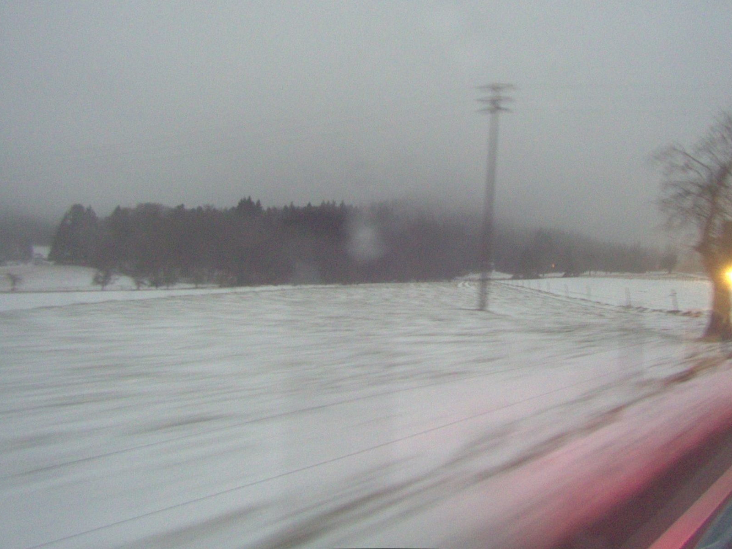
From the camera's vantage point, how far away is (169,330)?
17.3 m

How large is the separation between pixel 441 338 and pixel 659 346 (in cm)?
561

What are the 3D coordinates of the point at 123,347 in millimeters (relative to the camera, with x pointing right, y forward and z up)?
(-6567, 12679, -1890)

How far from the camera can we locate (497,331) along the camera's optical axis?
1455cm

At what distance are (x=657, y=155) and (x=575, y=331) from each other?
310 inches

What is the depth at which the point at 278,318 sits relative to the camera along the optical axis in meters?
21.8

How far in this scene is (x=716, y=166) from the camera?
15.3 metres

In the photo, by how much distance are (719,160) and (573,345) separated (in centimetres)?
1031

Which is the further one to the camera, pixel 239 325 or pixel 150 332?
pixel 239 325

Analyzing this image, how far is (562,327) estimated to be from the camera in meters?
16.1

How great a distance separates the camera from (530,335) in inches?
515

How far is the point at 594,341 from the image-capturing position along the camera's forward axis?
37.5ft

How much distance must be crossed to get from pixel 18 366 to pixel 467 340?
995 cm

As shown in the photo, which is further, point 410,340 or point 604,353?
point 410,340

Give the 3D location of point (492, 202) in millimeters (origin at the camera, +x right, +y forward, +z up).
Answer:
(7363, 25954, 4006)

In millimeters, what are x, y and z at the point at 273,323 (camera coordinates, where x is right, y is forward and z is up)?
(-3753, 18823, -1932)

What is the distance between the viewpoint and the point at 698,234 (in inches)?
634

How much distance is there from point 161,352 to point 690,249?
17833mm

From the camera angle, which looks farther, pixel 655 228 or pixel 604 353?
pixel 655 228

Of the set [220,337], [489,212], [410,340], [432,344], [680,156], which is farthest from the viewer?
[489,212]

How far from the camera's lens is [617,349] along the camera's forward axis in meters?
10.0

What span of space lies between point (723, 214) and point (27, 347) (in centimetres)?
2171

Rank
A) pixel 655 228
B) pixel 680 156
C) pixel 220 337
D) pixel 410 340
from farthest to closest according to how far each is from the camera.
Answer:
pixel 655 228
pixel 680 156
pixel 220 337
pixel 410 340
